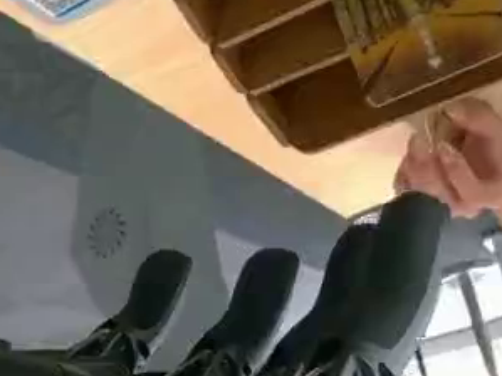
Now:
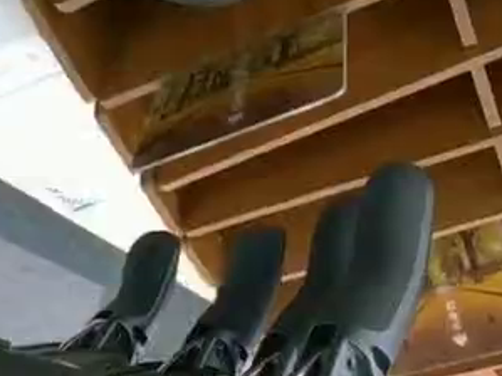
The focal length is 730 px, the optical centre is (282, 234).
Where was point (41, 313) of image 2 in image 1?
[18, 210]
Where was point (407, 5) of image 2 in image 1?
out of view
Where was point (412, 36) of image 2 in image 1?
out of view
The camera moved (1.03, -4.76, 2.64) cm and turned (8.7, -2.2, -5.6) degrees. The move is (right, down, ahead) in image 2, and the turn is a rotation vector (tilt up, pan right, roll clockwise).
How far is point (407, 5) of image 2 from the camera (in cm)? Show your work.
In image 1: out of view, so can't triangulate
Estimated depth ≈ 19.4 cm
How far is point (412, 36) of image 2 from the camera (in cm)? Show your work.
In image 1: out of view, so can't triangulate
Estimated depth ≈ 18.9 cm
